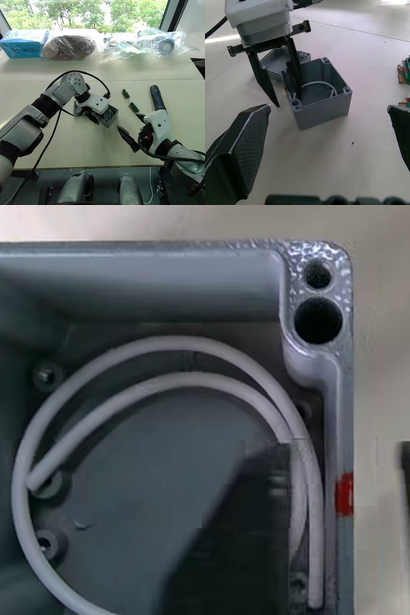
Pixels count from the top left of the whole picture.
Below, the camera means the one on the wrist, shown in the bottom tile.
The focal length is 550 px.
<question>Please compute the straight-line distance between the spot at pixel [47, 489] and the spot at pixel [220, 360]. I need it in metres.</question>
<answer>About 0.04 metres, straight-line.</answer>
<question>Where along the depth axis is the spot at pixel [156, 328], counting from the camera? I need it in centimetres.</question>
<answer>About 12 centimetres.</answer>
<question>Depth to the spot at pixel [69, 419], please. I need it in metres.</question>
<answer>I'd estimate 0.12 metres.</answer>
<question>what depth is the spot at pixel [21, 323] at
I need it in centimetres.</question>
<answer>11 centimetres.</answer>
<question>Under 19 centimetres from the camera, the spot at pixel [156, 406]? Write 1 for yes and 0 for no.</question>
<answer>1</answer>
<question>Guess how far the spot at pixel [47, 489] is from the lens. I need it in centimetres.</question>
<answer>It's roughly 12 centimetres from the lens.</answer>
